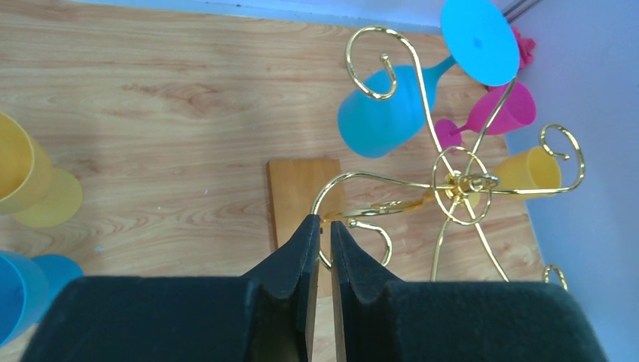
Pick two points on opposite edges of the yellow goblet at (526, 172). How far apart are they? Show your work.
Real size ≈ 6.2 cm
Opposite edges: (526, 151), (526, 188)
Apparent size = 188 - 151 = 37 px
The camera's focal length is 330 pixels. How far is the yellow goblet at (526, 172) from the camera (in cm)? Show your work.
Distance = focal length · real size / apparent size = 330 · 6.2 / 37 = 55.3 cm
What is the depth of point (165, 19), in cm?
49.5
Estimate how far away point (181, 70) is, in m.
0.487
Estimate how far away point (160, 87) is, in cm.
47.0
